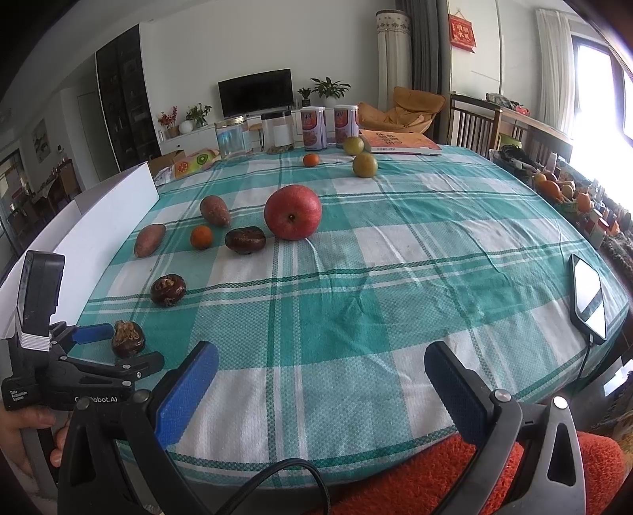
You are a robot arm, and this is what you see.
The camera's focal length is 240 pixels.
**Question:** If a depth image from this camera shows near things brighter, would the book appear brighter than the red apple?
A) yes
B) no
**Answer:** B) no

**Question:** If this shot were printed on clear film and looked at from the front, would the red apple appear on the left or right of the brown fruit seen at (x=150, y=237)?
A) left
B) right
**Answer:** B) right

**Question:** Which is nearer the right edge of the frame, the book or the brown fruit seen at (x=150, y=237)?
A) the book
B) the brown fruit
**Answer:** A) the book

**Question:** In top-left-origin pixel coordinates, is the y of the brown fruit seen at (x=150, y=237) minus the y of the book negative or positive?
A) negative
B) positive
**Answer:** B) positive

